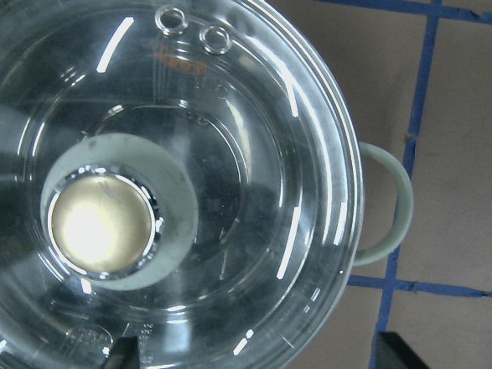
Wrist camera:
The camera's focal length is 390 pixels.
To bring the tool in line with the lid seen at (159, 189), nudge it left.
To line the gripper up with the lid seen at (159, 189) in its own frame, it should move 4.0 centimeters to the left and 6.2 centimeters up.
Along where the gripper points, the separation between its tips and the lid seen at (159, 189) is 1.2 centimeters.
